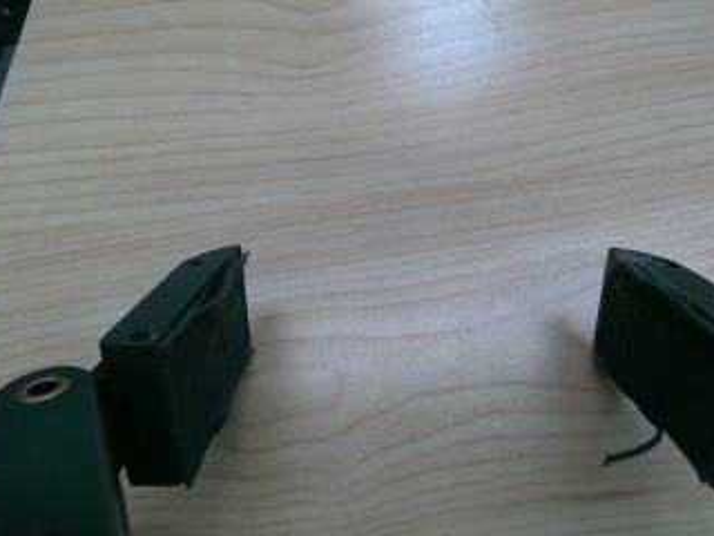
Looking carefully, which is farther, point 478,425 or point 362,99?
point 362,99

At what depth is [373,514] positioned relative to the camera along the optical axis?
9.2 cm

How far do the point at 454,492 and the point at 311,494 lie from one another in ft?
0.091

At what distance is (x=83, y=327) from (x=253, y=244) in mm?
42

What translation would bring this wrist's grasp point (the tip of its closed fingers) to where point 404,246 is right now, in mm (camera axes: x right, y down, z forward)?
(-2, -13, 4)

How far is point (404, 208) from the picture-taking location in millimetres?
121

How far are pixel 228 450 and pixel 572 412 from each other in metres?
0.071

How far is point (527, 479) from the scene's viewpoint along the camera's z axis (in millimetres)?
94

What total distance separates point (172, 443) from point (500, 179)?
0.318ft

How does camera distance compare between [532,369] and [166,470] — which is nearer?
[166,470]

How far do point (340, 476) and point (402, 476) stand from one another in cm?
1.2

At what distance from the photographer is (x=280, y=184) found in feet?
0.415

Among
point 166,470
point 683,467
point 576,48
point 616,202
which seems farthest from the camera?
point 576,48

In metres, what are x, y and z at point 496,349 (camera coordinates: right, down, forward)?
(0.031, 0.018, 0.105)

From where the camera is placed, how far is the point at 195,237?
4.79 inches

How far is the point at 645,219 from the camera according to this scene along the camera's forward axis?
0.384 ft

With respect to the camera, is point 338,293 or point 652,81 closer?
point 338,293

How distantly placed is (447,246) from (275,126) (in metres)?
0.059

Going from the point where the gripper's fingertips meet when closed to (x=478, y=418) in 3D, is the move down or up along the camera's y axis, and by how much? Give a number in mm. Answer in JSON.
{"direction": "down", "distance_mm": 24}

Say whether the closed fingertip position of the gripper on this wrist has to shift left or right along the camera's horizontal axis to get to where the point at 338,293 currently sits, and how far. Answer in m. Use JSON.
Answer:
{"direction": "left", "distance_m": 0.018}

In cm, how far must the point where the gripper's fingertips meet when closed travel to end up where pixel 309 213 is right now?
3.5

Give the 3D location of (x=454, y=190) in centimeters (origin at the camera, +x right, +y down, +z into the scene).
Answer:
(2.5, -2.0, 12.3)

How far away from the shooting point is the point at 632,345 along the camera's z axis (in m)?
0.080

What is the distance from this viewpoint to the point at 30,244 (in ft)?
0.403

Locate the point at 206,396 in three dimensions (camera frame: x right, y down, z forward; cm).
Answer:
(-2.3, 2.0, 7.5)

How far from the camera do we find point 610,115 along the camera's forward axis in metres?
0.132

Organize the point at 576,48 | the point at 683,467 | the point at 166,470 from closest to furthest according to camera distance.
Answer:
the point at 166,470
the point at 683,467
the point at 576,48
